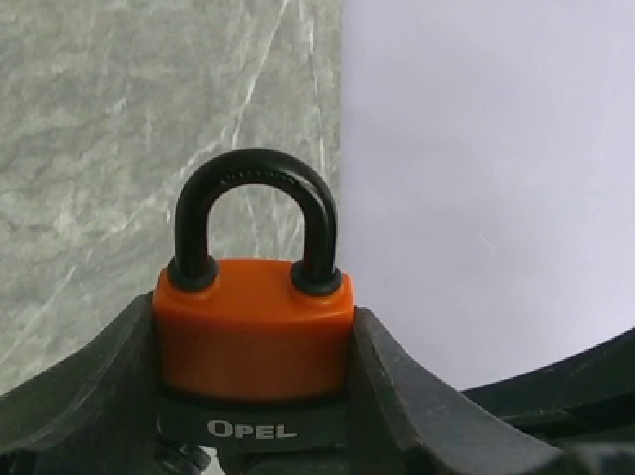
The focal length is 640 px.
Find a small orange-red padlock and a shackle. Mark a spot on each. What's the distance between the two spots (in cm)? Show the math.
Small orange-red padlock: pixel (252, 332), depth ≈ 12.9 cm
Shackle: pixel (245, 165), depth ≈ 12.3 cm
Gap in the image plane ≈ 3.3 cm
Depth gap = 12.9 − 12.3 = 0.6 cm
Distance = √(gap in the image plane² + depth gap²) = √(3.3² + 0.6²) = 3.4 cm
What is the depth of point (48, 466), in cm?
7.2
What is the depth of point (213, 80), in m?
0.46
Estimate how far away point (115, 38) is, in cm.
37.7
